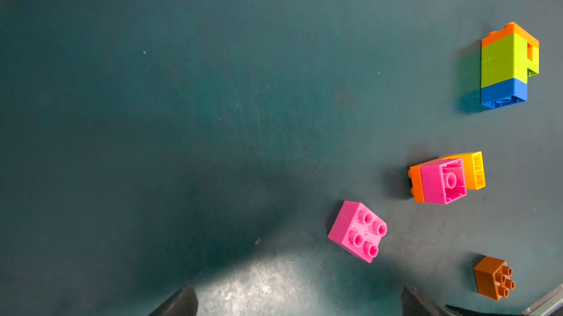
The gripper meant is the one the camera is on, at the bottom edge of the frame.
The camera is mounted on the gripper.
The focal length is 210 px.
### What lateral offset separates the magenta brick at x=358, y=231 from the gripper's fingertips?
Right: 4.1 centimeters.

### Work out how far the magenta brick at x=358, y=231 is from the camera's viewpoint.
15.1 centimeters.

